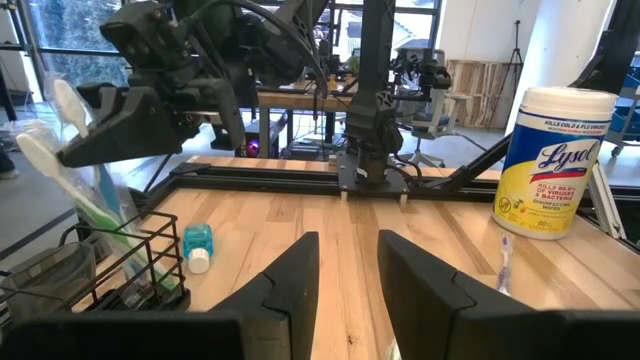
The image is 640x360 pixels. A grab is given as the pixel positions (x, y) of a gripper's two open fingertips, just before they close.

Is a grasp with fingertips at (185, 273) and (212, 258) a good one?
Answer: No

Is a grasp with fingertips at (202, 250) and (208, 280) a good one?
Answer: No

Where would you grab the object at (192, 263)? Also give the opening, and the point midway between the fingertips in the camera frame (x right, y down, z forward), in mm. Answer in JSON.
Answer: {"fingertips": [[179, 269], [218, 262]], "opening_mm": 43, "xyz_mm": [-145, 98, 382]}

